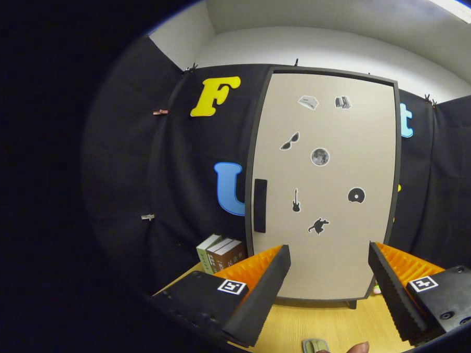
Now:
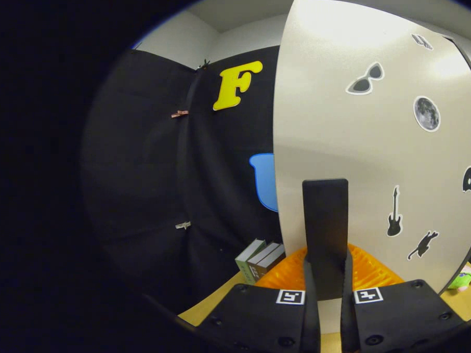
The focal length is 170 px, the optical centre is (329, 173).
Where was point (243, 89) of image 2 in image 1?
[219, 102]
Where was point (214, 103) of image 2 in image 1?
[192, 109]
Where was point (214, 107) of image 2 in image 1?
[192, 113]
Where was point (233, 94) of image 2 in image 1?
[210, 104]
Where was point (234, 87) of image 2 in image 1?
[212, 97]
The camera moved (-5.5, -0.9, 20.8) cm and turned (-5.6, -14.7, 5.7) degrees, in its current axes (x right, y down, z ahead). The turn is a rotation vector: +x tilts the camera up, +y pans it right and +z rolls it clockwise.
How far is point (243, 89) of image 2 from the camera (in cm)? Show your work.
Same point in image 1: (219, 102)
Lens distortion: too large to triangulate
Depth by eye ≈ 64.9 cm
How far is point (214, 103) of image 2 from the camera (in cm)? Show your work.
Same point in image 1: (192, 109)
Lens distortion: too large to triangulate
Depth by eye ≈ 64.6 cm
